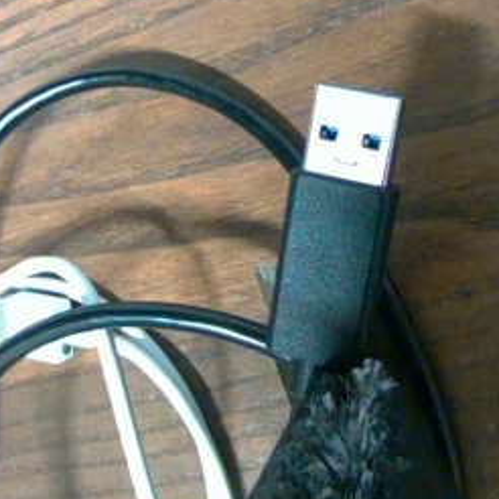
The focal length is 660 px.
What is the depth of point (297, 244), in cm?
8.9
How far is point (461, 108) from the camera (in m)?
0.114
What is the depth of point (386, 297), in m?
0.114
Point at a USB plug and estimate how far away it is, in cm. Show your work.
Location: (343, 197)
Edge pixels: (313, 363), (362, 91)
Apparent size = sqrt((362 - 313)**2 + (363 - 91)**2) = 276 px
Actual size ~ 3.7 cm
Depth = focal length * actual size / apparent size = 660 * 3.7 / 276 = 8.8 cm
